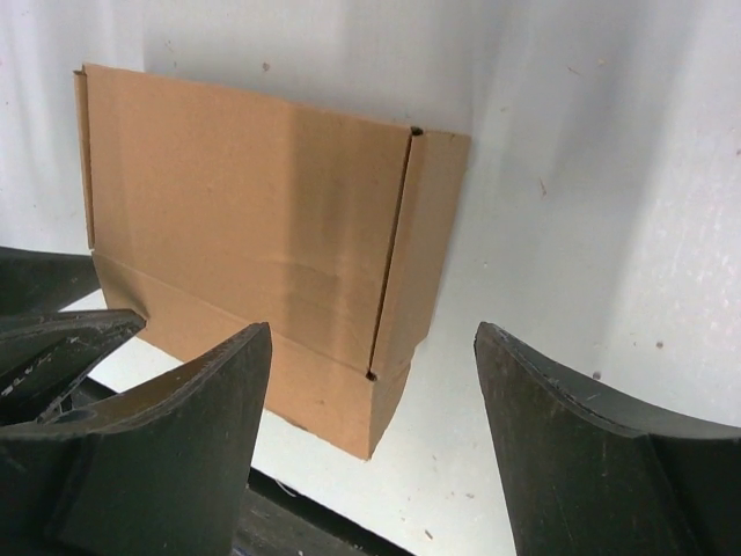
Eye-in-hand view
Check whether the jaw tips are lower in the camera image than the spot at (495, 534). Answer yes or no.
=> No.
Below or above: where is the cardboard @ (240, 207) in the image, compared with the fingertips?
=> Above.
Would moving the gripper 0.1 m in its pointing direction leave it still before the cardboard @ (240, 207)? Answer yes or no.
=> No.
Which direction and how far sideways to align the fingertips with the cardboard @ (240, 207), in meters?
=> 0.056 m left.
